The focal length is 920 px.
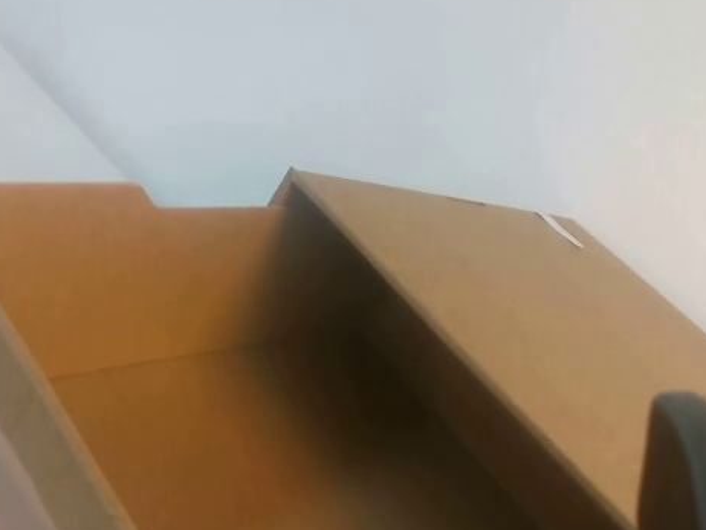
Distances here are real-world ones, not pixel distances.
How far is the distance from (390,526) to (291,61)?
449mm

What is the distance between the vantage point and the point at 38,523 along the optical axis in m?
0.34

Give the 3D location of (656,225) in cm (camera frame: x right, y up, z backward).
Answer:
(21.6, 2.8, -66.0)

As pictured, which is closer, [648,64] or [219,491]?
[219,491]

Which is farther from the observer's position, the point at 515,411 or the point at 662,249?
the point at 662,249

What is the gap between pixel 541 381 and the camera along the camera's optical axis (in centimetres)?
43.4

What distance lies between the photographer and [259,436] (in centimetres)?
52.0

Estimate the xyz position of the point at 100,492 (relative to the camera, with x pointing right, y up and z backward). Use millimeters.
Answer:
(-81, -73, -296)

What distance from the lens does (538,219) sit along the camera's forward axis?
671mm

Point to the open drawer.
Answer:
[113,287]

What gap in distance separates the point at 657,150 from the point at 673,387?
202 mm

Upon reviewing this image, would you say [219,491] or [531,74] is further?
[531,74]

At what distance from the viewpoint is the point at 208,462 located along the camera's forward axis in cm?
48.4

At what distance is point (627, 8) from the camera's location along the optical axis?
25.77 inches

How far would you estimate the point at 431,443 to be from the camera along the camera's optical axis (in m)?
0.59

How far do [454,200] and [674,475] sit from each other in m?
0.51

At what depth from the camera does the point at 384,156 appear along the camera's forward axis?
2.525ft

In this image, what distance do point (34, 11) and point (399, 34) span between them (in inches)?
17.47
